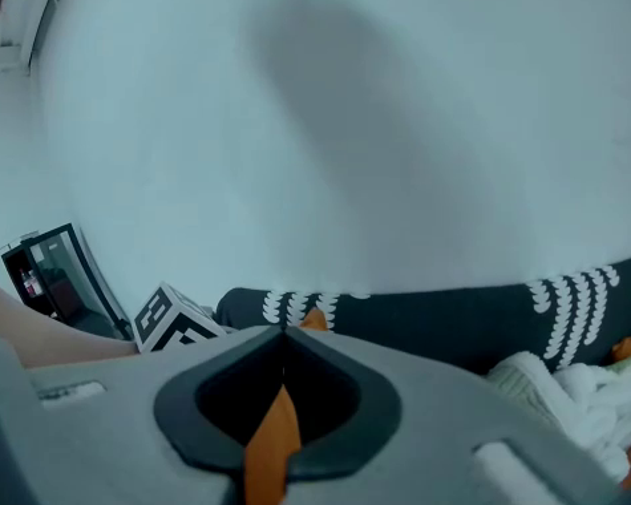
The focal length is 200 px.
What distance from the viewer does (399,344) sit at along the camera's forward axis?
0.382 m

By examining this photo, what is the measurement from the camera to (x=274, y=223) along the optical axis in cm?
42.6

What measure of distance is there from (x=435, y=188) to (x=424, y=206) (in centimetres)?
3.7

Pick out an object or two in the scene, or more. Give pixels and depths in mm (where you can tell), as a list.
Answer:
- backrest (456, 316): 359 mm
- orange strip (270, 451)

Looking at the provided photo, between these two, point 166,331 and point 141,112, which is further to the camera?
point 141,112

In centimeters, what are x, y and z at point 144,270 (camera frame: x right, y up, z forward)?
(-74.6, -10.3, 70.2)

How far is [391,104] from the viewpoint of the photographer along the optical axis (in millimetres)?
266

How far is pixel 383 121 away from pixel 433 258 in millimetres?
268

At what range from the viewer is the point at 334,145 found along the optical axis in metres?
0.320

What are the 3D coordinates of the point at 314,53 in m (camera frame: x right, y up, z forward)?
(0.010, 0.331, 0.243)

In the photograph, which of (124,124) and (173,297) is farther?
(124,124)

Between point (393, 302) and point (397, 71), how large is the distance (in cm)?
41.7

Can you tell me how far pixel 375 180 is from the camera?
33.4 cm

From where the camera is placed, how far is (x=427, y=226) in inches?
13.78

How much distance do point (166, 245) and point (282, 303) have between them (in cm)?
44.7

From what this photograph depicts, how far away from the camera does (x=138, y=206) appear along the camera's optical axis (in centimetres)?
52.3

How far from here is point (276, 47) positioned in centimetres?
24.4
